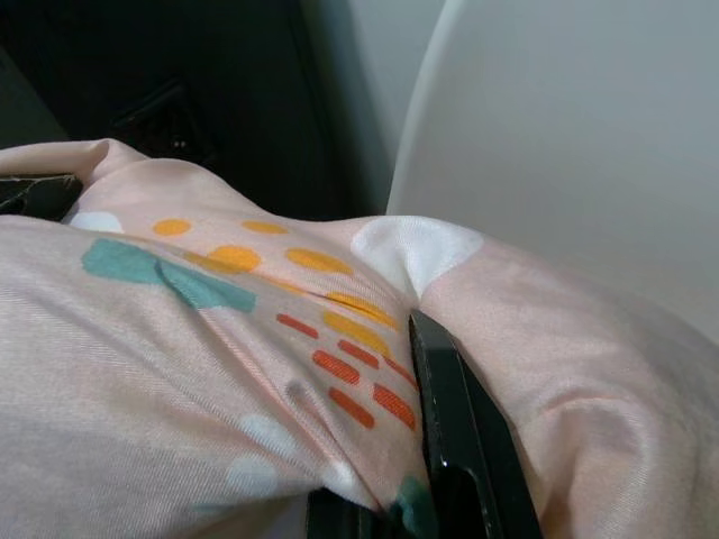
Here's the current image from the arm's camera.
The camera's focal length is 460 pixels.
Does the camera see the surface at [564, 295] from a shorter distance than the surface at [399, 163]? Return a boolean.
true

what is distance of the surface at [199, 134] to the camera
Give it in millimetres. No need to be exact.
455 mm

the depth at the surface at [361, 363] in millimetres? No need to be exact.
79 mm

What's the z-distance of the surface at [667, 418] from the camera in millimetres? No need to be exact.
76 mm

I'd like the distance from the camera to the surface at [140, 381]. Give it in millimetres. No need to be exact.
64 mm

